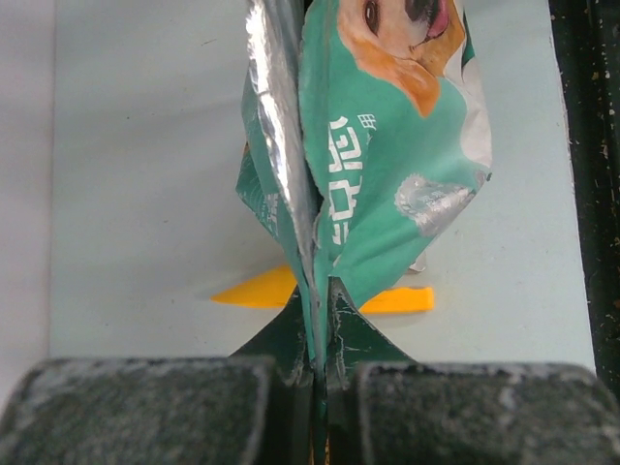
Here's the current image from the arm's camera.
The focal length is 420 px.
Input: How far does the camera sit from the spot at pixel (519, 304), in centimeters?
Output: That's 36.1 cm.
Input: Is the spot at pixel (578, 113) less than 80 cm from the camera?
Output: Yep.
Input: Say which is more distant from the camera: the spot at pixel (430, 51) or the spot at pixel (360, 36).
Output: The spot at pixel (430, 51) is further.
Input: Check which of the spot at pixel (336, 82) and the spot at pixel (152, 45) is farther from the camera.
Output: The spot at pixel (152, 45).
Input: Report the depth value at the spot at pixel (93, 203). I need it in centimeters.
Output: 62.4 cm, roughly.
